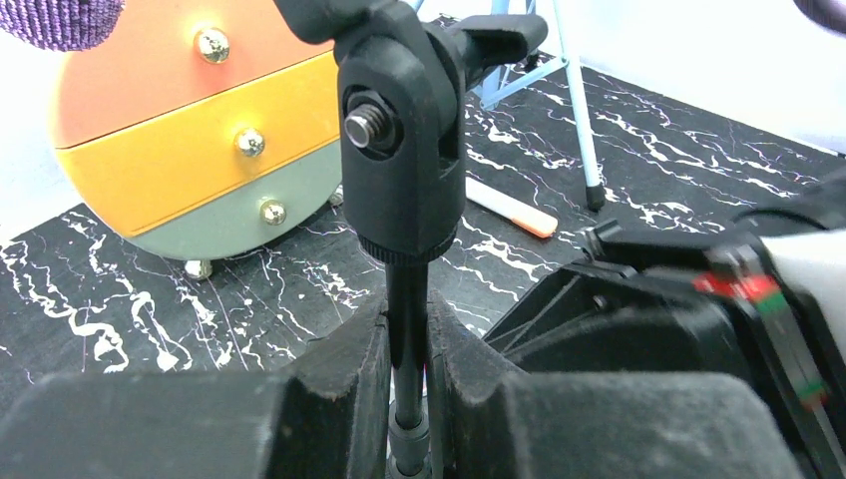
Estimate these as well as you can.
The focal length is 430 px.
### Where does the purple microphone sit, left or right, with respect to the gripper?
left

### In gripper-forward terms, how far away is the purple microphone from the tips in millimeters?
52 mm

